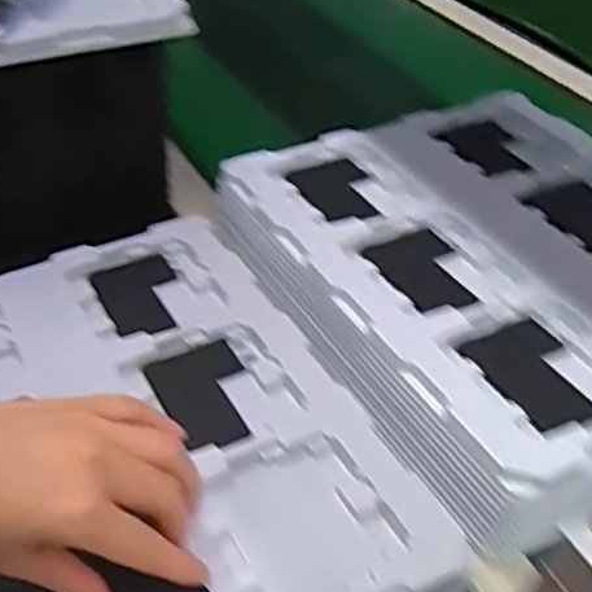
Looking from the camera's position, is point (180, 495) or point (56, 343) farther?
point (56, 343)

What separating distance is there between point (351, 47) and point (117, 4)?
63.4 centimetres

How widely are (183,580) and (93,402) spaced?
0.089 m

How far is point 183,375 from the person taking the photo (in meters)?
0.471

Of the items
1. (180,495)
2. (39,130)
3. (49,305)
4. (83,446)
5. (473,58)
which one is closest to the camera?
(83,446)

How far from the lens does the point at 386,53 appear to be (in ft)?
3.692

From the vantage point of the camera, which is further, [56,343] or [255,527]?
[56,343]

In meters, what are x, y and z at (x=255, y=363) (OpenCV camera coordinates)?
(-0.025, 0.041, 0.474)

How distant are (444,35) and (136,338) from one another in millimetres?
803

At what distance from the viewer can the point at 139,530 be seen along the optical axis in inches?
12.47

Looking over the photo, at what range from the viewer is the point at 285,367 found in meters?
0.468

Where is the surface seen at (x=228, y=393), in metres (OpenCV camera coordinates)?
(-0.040, 0.058, 0.458)

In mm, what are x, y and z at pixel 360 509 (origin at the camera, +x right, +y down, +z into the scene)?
(33, 111, 405)

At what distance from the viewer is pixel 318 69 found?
1129 millimetres

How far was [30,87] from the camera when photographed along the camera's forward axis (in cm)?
49.9

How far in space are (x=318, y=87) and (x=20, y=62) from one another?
2.336ft

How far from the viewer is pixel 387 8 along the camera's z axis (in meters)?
1.101

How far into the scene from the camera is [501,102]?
65.2cm

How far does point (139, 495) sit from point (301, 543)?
10.7cm

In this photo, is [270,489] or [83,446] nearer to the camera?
[83,446]

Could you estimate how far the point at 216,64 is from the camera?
109.9 centimetres

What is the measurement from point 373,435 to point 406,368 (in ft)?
0.135

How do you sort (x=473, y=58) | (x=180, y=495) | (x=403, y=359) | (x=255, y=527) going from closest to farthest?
(x=180, y=495)
(x=255, y=527)
(x=403, y=359)
(x=473, y=58)
